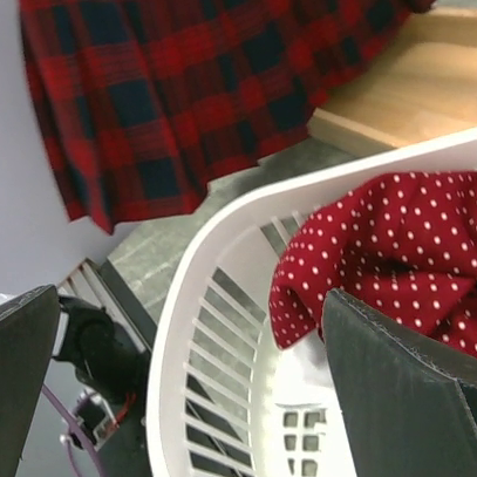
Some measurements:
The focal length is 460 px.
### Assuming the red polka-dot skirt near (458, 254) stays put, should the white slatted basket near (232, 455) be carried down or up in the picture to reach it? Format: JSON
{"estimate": "up"}

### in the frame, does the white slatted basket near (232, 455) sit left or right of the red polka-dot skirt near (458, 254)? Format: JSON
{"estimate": "left"}

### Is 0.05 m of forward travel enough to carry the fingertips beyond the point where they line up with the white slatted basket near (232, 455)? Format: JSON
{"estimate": true}

